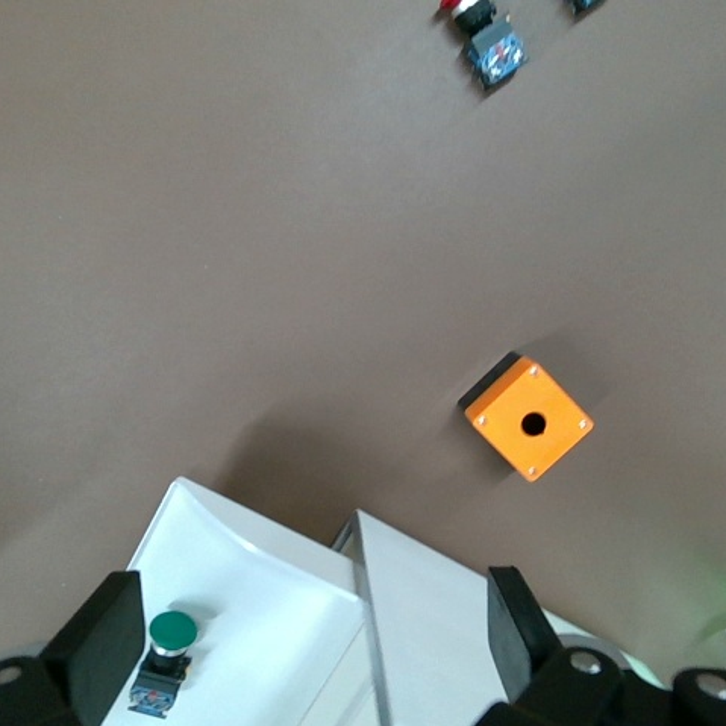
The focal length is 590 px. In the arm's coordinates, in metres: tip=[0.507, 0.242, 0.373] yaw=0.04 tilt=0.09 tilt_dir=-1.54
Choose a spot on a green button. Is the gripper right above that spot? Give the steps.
Green button: at (173, 629)
Going straight down, the gripper lands at: (337, 348)
Gap right in the picture ≈ -0.135 m
Gap up in the picture ≈ -0.212 m
Picture right, in the arm's axes = (cos(yaw), sin(yaw)) = (cos(0.04), sin(0.04)) = (0.999, 0.040)
Picture up, in the arm's axes = (-sin(yaw), cos(yaw)) = (-0.040, 0.999)
Move = gap right * picture right + gap up * picture up = -0.135 * (0.999, 0.040) + (-0.212) * (-0.040, 0.999) = (-0.126, -0.217) m
New position = tip + move = (0.507, 0.242) + (-0.126, -0.217) = (0.381, 0.025) m
Length of the move = sqrt((-0.126)^2 + (-0.217)^2) = 0.251 m
Lined up (within 0.02 m)? 0.251 >= 0.02, so no
